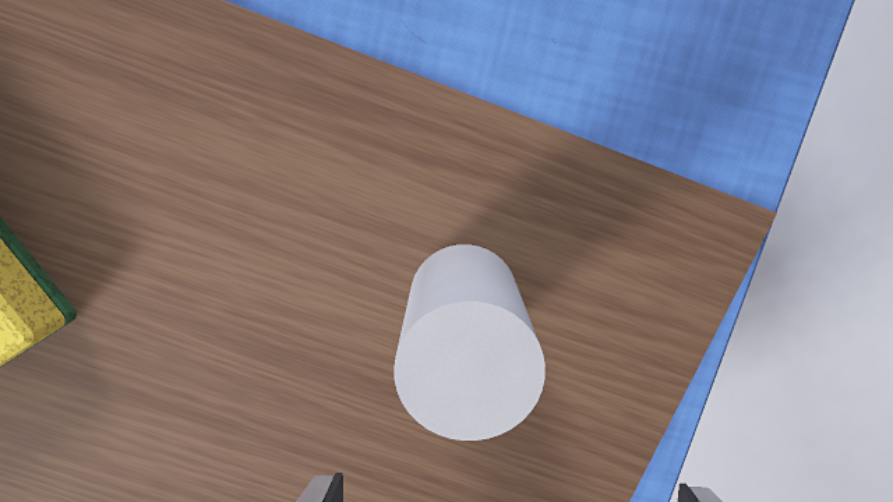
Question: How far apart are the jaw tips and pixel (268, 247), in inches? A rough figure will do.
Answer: 5

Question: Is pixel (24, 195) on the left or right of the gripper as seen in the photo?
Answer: left

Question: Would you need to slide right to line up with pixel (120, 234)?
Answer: no

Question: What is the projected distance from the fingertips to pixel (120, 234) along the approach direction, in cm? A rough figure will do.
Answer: 10

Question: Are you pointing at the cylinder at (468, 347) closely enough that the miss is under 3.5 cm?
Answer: yes

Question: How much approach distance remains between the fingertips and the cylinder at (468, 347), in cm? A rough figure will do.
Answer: 4

